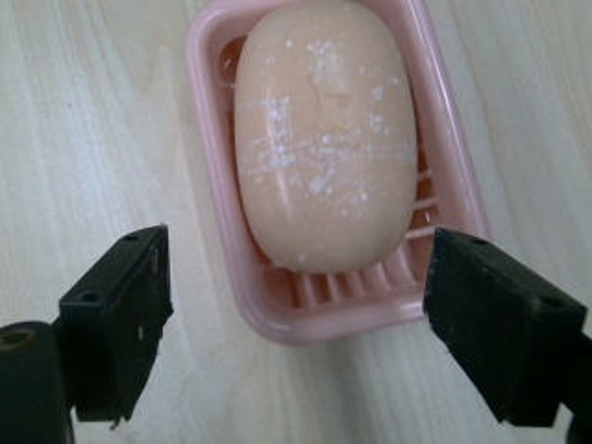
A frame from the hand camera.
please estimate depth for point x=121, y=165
16.3cm.
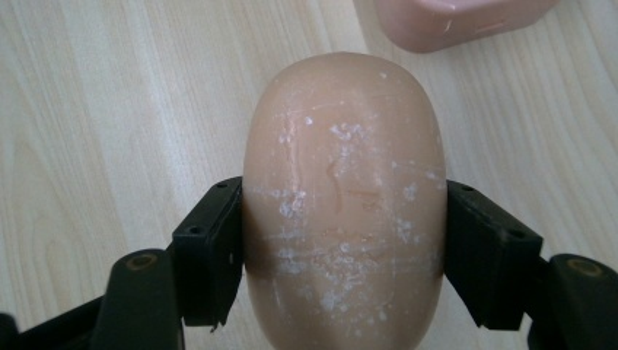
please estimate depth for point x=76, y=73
15.7cm.
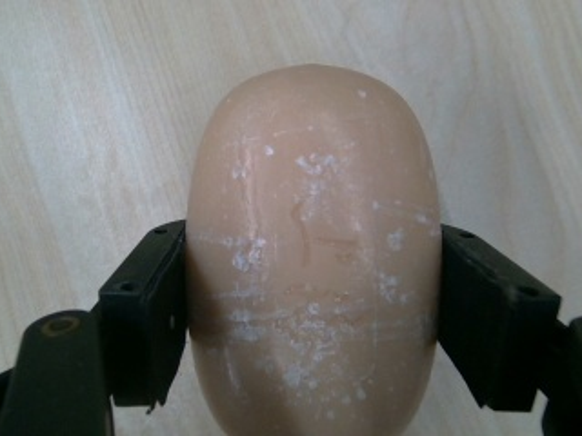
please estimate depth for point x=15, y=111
12.8cm.
